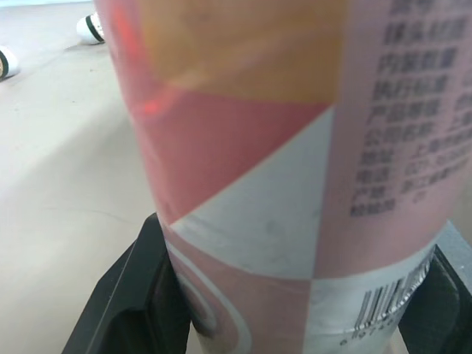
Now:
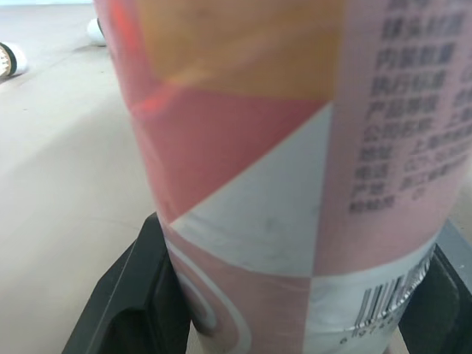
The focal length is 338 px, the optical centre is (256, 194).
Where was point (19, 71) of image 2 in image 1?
[11, 73]
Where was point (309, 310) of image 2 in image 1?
moved
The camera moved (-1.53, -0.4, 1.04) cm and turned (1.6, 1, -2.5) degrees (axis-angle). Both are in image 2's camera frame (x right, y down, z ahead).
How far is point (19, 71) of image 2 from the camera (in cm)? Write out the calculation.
Same point in image 1: (11, 73)
Lens distortion: small
Corrected for the turn = (11, 73) rotated by (-1.6, -1, 2.5) degrees = (10, 71)
Shift in x = 10 − 19 = -9 px, too small to triangulate
Depth ≈ 27.9 cm
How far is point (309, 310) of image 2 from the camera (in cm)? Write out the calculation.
Same point in image 1: it moved, so can't triangulate
Depth ≈ 5.3 cm
